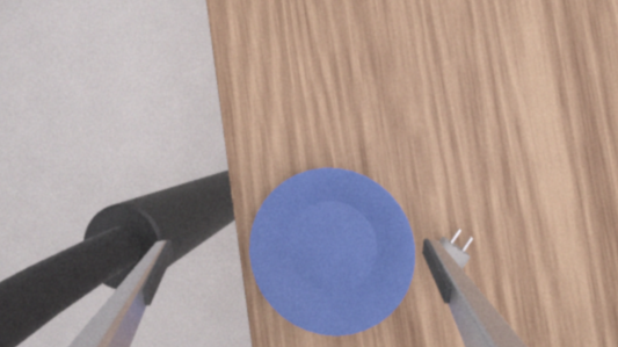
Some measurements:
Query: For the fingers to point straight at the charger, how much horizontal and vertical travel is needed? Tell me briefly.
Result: It needs 14.3 cm right and 13.8 cm down.
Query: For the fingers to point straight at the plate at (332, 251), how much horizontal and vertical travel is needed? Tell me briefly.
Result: It needs 3.3 cm right and 16.2 cm down.
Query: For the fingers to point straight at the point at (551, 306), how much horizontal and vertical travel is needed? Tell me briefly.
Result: It needs 23.7 cm right and 19.6 cm down.
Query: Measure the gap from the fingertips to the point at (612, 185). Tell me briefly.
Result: It measures 36.7 cm.
